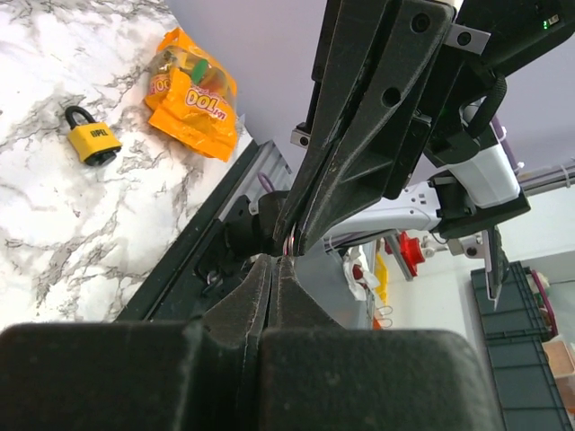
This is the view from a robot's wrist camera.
(1) If the image were flipped horizontally, which would be further left, the marble or the orange snack packet @ (192, 92)?
Solution: the orange snack packet
(2) If the orange snack packet @ (192, 92) started tipping sideways toward the marble, which side of the orange snack packet @ (192, 92), left or right as the camera sees it, would need a brace?
Solution: left
